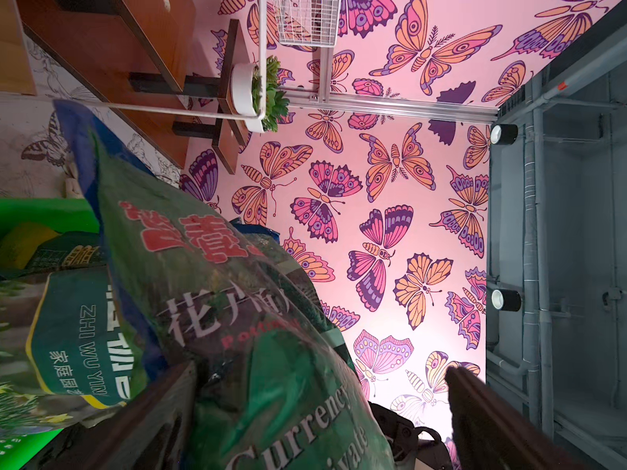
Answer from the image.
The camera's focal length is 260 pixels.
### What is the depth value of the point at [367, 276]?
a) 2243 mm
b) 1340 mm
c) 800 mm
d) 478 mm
c)

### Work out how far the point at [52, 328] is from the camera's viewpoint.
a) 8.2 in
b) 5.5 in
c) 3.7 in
a)

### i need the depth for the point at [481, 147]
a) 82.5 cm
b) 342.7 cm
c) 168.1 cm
a)

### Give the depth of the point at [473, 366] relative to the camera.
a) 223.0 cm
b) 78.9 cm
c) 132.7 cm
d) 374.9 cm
b)

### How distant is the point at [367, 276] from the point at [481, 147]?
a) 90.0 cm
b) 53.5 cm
b)

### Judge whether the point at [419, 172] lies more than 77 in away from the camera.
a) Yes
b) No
b)

